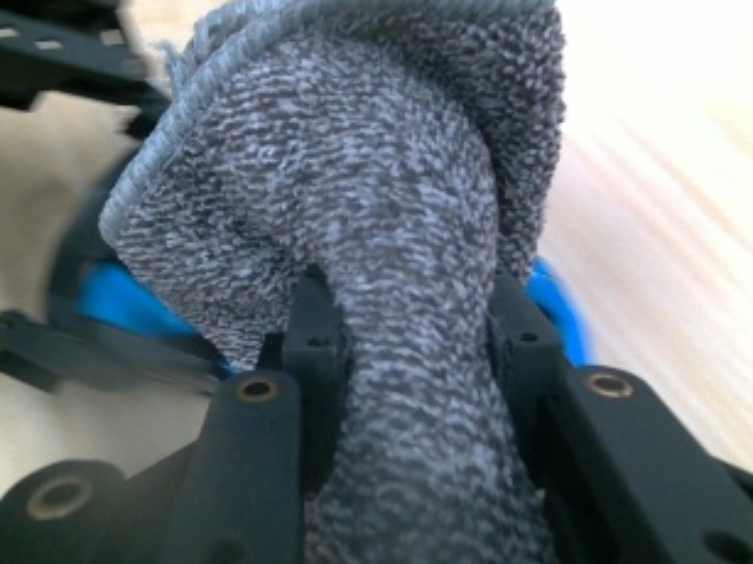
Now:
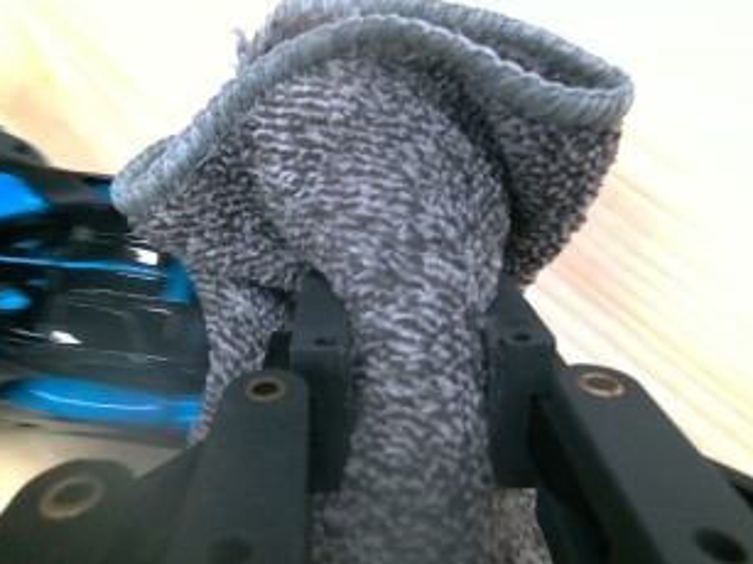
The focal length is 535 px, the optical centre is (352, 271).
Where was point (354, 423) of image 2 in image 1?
moved
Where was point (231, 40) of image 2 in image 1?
hidden
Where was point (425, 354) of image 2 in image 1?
moved
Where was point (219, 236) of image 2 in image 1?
moved
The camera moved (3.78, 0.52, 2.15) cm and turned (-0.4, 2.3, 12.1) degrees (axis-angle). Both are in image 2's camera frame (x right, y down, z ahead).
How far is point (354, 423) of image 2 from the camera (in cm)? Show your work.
Same point in image 1: it moved, so can't triangulate
Depth ≈ 7.2 cm
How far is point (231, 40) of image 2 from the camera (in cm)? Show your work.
Same point in image 1: hidden, so can't triangulate
Depth ≈ 19.2 cm
